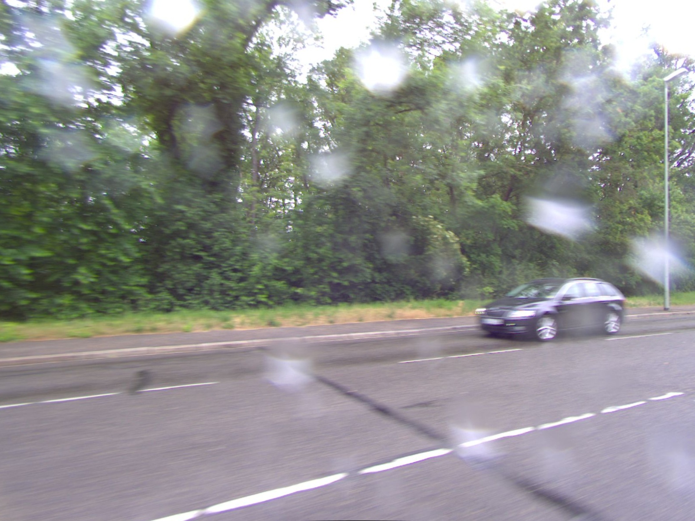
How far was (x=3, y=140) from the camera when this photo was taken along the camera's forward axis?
960 centimetres

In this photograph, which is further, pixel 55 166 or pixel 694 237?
pixel 694 237

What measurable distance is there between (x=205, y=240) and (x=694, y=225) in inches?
1318

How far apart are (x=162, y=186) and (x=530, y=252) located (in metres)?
17.1

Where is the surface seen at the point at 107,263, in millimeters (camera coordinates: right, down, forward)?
(-6546, 87, 11892)

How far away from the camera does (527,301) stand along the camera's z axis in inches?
405

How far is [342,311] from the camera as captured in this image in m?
12.6

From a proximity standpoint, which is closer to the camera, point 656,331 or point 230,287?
point 656,331

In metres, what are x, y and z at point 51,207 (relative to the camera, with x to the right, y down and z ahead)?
(-7.39, -1.28, 10.93)

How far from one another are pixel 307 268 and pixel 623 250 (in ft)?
67.2

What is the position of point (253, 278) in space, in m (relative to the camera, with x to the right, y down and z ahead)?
(-2.96, 0.53, 13.59)

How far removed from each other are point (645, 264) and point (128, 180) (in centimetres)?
2716

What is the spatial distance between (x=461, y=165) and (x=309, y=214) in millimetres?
5548

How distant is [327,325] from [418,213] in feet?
27.1

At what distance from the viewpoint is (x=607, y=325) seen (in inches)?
428

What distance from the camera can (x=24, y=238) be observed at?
10.6 metres

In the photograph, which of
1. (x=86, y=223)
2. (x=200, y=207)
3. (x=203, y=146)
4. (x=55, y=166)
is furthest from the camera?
(x=200, y=207)

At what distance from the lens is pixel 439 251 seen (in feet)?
57.0

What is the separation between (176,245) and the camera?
13281 millimetres

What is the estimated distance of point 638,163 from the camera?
20154mm

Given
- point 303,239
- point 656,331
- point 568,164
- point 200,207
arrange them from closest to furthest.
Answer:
1. point 656,331
2. point 200,207
3. point 303,239
4. point 568,164

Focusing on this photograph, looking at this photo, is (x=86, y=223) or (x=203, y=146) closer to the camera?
(x=86, y=223)

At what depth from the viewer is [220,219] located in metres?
13.6
